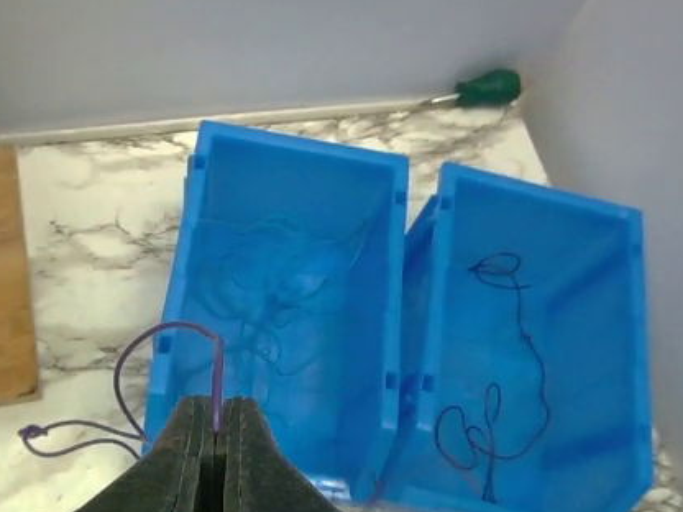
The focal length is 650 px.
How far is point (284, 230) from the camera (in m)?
0.542
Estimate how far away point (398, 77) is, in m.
0.610
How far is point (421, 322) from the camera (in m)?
0.429
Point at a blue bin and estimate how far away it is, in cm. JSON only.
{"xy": [286, 266], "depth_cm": 53.6}
